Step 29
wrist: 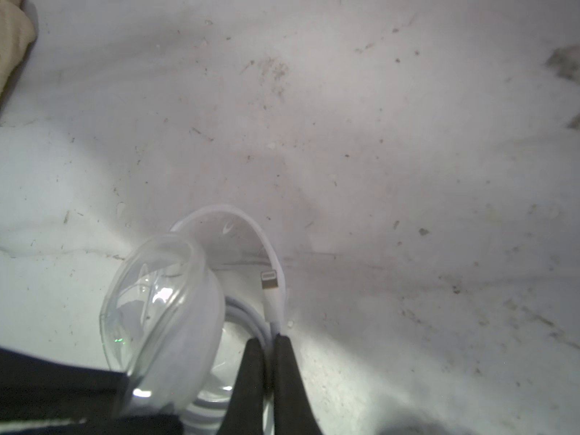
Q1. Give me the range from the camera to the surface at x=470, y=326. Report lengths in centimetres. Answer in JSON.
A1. {"value_cm": 11}

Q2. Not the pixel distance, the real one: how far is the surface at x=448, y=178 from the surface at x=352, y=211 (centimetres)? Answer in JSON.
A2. {"value_cm": 4}

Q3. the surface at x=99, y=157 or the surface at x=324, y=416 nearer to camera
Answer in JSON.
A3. {"value": "surface at x=324, y=416"}

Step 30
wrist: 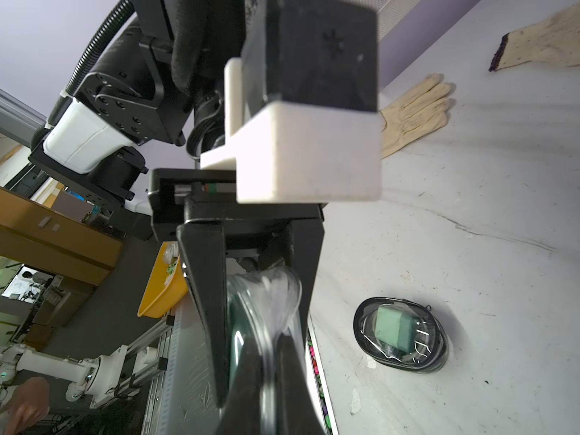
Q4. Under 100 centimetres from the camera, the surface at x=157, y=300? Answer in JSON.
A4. {"value": true}

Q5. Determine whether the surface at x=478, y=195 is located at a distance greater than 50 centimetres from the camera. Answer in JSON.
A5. {"value": false}

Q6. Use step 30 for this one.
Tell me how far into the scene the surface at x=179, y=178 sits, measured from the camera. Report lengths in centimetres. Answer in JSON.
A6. {"value_cm": 12}

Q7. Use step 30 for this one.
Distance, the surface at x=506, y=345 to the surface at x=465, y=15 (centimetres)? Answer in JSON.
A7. {"value_cm": 60}

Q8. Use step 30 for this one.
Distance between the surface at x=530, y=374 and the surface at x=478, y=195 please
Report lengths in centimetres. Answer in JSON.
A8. {"value_cm": 20}

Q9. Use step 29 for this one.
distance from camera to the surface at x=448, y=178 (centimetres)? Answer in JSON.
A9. {"value_cm": 11}

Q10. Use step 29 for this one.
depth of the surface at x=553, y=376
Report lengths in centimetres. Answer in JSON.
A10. {"value_cm": 10}

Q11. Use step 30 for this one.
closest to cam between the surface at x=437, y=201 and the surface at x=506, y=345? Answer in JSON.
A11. {"value": "surface at x=506, y=345"}

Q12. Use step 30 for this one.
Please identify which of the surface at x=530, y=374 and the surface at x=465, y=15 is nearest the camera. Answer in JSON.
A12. {"value": "surface at x=530, y=374"}

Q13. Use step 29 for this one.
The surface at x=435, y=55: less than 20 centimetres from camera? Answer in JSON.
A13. {"value": true}

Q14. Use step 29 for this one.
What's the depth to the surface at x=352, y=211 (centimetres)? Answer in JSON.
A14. {"value_cm": 12}

